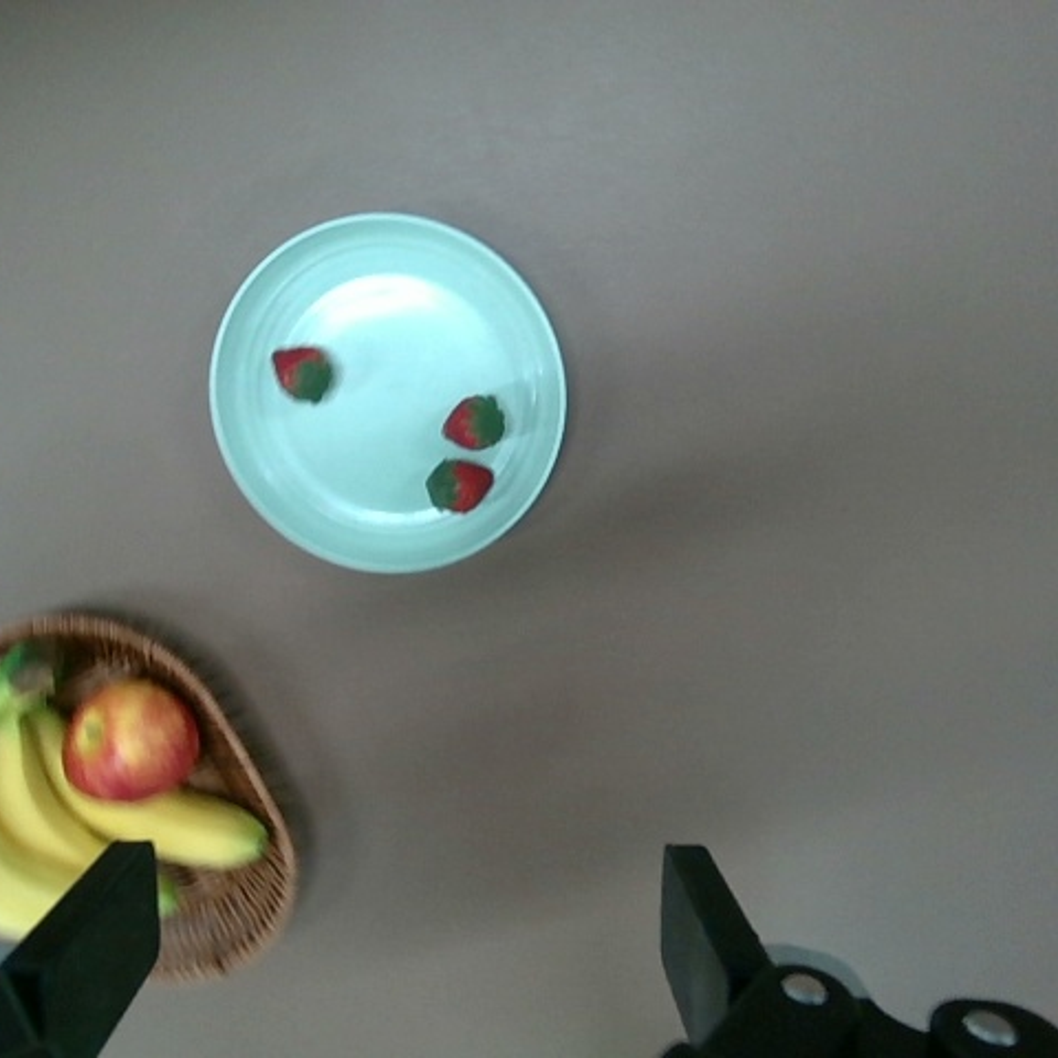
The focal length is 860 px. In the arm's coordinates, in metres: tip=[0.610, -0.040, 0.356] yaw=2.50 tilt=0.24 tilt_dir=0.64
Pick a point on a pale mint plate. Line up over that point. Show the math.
Pale mint plate: at (424, 320)
Going straight down, the gripper lands at: (490, 455)
Offset right in the image ~ -0.036 m
Offset up in the image ~ 0.077 m
Image right, in the arm's axes = (cos(yaw), sin(yaw)) = (cos(2.50), sin(2.50)) = (-0.801, 0.598)
Image up, in the arm's axes = (-sin(yaw), cos(yaw)) = (-0.598, -0.801)
Move = offset right * image right + offset up * image up = -0.036 * (-0.801, 0.598) + 0.077 * (-0.598, -0.801) = (-0.017, -0.083) m
Goal = tip + move = (0.610, -0.040) + (-0.017, -0.083) = (0.593, -0.123) m
Length of the move = sqrt((-0.017)**2 + (-0.083)**2) = 0.085 m
Lined up before the move (within 0.02 m)? 0.085 >= 0.02, so no
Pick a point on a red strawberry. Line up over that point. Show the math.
Red strawberry: at (457, 483)
Going straight down, the gripper lands at: (490, 455)
Offset right in the image ~ -0.018 m
Offset up in the image ~ -0.011 m
Image right, in the arm's axes = (cos(yaw), sin(yaw)) = (cos(2.50), sin(2.50)) = (-0.801, 0.598)
Image up, in the arm's axes = (-sin(yaw), cos(yaw)) = (-0.598, -0.801)
Move = offset right * image right + offset up * image up = -0.018 * (-0.801, 0.598) + (-0.011) * (-0.598, -0.801) = (0.021, -0.002) m
Goal = tip + move = (0.610, -0.040) + (0.021, -0.002) = (0.631, -0.042) m
Length of the move = sqrt(0.021**2 + (-0.002)**2) = 0.021 m
Lined up before the move (within 0.02 m)? 0.021 >= 0.02, so no
